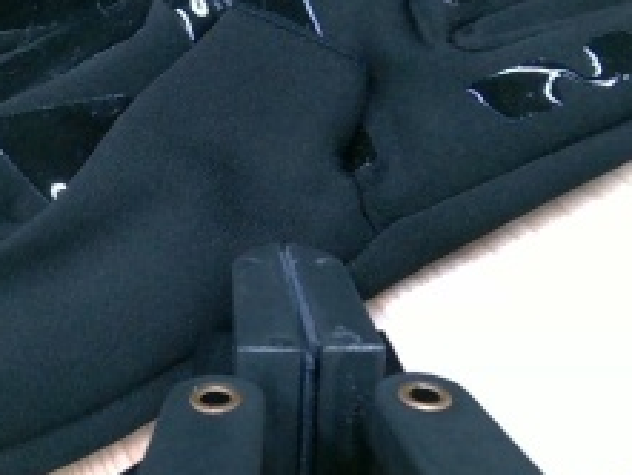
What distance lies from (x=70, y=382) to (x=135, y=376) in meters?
0.011

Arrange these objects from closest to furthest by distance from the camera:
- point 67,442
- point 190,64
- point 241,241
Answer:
point 67,442 → point 241,241 → point 190,64

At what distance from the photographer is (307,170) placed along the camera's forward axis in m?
0.135

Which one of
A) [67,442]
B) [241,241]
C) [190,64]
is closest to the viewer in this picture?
[67,442]

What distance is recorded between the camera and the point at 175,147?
0.431 ft

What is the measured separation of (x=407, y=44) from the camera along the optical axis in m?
0.158

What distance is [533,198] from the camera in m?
0.130

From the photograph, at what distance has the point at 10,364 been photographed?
10.1cm

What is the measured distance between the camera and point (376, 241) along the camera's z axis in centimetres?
12.7

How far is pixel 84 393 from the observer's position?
103 millimetres

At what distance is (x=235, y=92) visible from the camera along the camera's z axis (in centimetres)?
14.1

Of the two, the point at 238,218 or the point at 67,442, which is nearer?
the point at 67,442

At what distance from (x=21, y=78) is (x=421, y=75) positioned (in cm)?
9.9

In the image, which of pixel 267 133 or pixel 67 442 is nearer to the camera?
pixel 67 442

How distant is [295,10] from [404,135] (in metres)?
0.047

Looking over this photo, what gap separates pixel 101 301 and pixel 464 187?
0.076m

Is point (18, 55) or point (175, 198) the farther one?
point (18, 55)

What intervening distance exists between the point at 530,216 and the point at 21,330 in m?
0.101

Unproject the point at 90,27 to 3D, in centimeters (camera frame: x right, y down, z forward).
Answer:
(-6.0, -5.6, 16.1)

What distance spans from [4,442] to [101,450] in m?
0.017

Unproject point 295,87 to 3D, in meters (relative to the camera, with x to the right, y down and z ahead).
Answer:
(-0.005, -0.035, 0.145)

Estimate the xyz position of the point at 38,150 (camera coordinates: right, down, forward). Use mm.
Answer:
(-62, -20, 133)

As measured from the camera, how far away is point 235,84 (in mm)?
142
